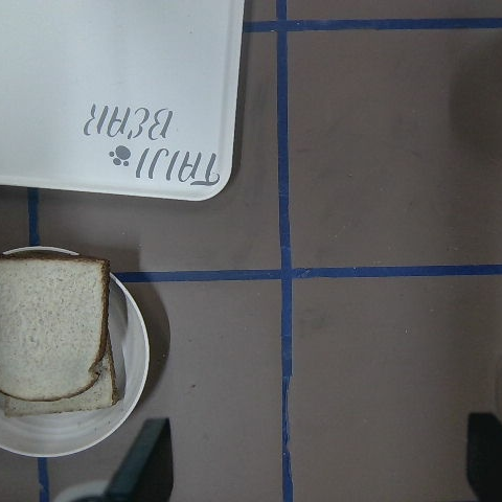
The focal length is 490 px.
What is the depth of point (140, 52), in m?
0.464
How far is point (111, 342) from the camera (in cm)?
47.7
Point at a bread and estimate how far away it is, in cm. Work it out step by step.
Pixel: (44, 316)
Edge pixels: (42, 254), (42, 401)
Size in pixels = 401 - 254 = 147 px
Physical size ≈ 13.8 cm
Depth = focal length × physical size / size in pixels = 490 × 13.8 / 147 = 46.0 cm
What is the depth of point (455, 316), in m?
0.479
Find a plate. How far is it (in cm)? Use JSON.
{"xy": [55, 434], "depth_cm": 47.5}
